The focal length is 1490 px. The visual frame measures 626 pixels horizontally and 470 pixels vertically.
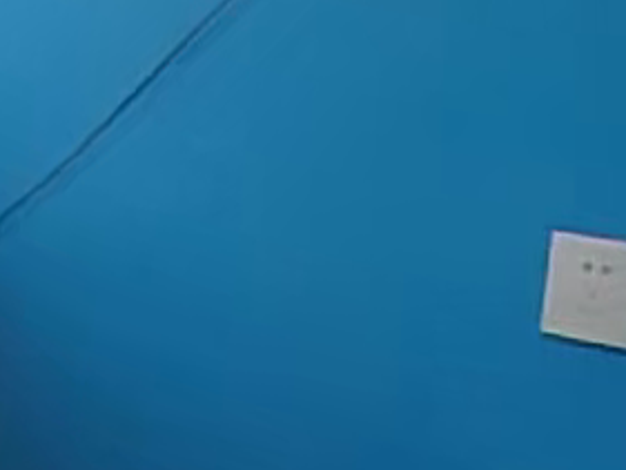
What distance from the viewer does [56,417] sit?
1.749 meters

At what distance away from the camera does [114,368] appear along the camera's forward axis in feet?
5.540

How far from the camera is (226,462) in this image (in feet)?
5.651

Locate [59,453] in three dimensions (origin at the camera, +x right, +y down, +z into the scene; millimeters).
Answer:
(-304, 261, 1772)

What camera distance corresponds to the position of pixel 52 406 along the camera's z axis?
1.747m

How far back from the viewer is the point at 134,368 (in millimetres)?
1668

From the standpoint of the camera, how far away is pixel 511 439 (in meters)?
1.515

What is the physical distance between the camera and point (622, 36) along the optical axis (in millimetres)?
854

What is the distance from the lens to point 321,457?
1.655m

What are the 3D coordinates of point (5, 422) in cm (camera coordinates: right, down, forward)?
(-37.1, 22.6, 178.7)

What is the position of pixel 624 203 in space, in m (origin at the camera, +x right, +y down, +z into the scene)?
(0.235, -0.024, 1.140)

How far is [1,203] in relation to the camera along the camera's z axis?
63.95 inches
